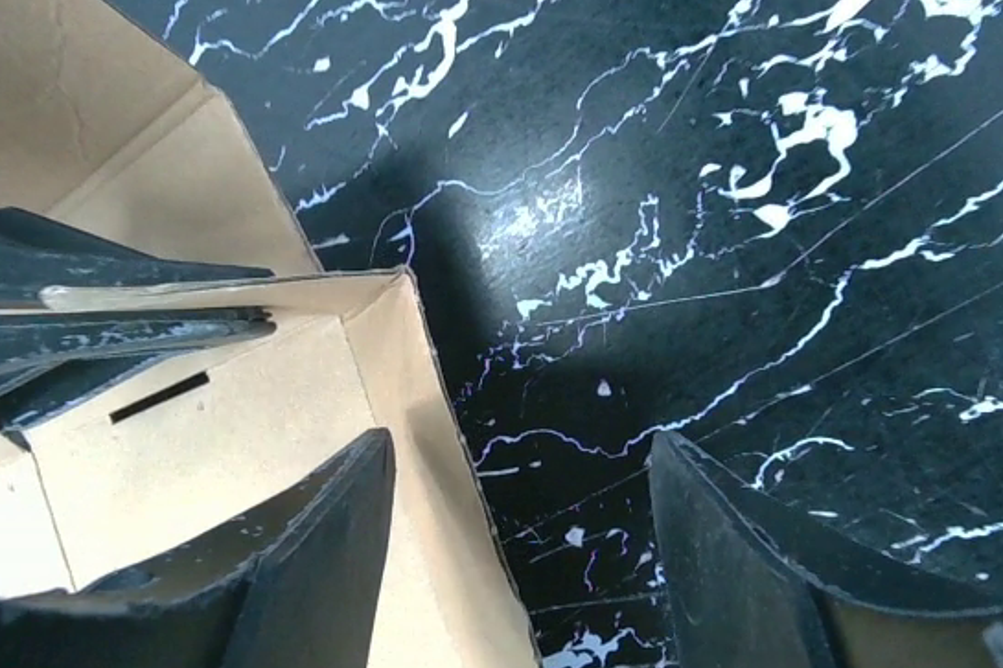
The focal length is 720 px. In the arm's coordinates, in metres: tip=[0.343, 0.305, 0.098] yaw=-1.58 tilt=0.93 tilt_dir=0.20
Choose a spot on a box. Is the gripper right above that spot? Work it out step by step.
Box: pixel (65, 111)
Where the gripper would land: (595, 419)
Offset right in the image ≈ -0.108 m
Offset up in the image ≈ 0.077 m
Image right, in the arm's axes = (cos(yaw), sin(yaw)) = (cos(-1.58), sin(-1.58)) = (-0.009, -1.000)
Image up, in the arm's axes = (-sin(yaw), cos(yaw)) = (1.000, -0.009)
Move = offset right * image right + offset up * image up = -0.108 * (-0.009, -1.000) + 0.077 * (1.000, -0.009) = (0.078, 0.107) m
Goal = tip + move = (0.343, 0.305) + (0.078, 0.107) = (0.421, 0.412) m
Distance to move = sqrt(0.078^2 + 0.107^2) = 0.132 m
Lined up (within 0.02 m)? 0.132 >= 0.02, so no
